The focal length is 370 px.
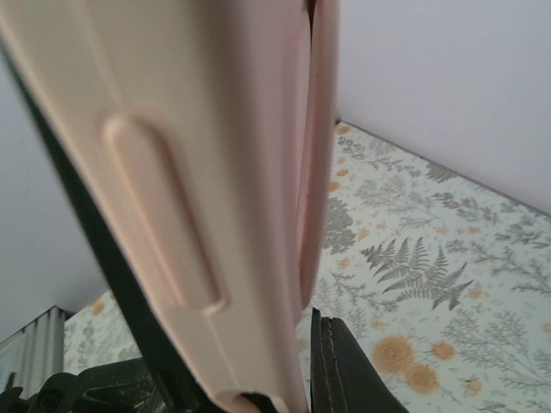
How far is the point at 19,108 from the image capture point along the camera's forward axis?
61.7 cm

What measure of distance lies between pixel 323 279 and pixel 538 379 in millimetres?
277

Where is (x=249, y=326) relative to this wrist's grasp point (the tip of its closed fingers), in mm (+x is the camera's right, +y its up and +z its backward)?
(-11, 16, 38)

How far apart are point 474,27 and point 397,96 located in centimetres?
20.6

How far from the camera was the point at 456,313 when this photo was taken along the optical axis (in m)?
0.415

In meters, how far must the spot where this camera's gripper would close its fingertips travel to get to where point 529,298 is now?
0.408

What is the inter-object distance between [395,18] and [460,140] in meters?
0.192

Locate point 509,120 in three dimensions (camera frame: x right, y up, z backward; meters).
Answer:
(0.277, 0.101, -0.422)

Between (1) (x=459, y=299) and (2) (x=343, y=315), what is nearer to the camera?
(1) (x=459, y=299)

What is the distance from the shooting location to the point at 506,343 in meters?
0.370

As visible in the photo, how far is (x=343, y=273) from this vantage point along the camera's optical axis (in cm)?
52.7

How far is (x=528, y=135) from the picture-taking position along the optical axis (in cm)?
41.0

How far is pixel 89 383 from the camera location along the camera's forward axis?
0.127 metres

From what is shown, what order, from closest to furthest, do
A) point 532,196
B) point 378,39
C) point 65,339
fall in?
1. point 532,196
2. point 378,39
3. point 65,339

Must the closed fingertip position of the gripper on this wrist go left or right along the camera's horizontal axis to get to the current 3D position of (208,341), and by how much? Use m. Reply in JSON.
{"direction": "left", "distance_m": 0.017}

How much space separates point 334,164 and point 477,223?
0.300 m

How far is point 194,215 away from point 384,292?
469mm

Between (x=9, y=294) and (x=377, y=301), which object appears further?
(x=9, y=294)

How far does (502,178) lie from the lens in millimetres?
492

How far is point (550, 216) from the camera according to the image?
44.6 cm

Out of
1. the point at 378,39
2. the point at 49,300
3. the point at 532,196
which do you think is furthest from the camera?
the point at 49,300

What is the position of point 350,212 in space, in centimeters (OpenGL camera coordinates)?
(12.5, -1.0, -60.7)

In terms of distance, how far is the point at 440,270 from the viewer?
461 millimetres

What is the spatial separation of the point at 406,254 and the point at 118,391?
0.446 meters

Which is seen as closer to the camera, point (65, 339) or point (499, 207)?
point (499, 207)

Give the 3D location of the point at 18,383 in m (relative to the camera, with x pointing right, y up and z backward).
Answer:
(-0.455, -0.314, -0.670)

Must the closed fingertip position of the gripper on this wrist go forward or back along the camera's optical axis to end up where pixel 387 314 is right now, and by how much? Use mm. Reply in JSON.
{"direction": "forward", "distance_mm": 358}
